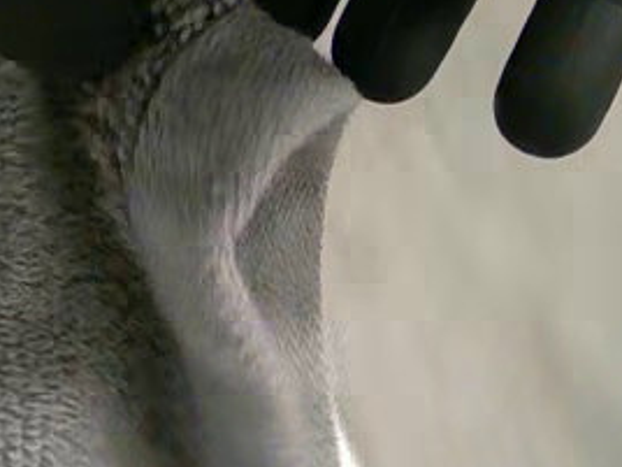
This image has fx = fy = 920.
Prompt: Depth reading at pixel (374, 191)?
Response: 66.6 centimetres.

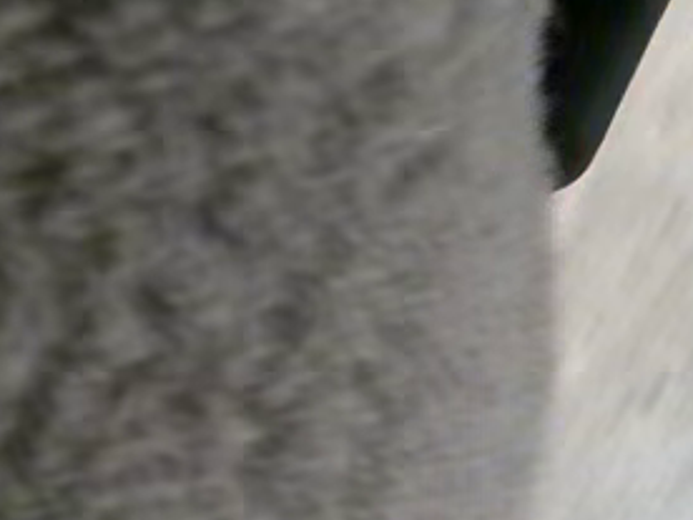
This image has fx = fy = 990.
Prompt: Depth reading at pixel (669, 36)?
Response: 56.2 centimetres.

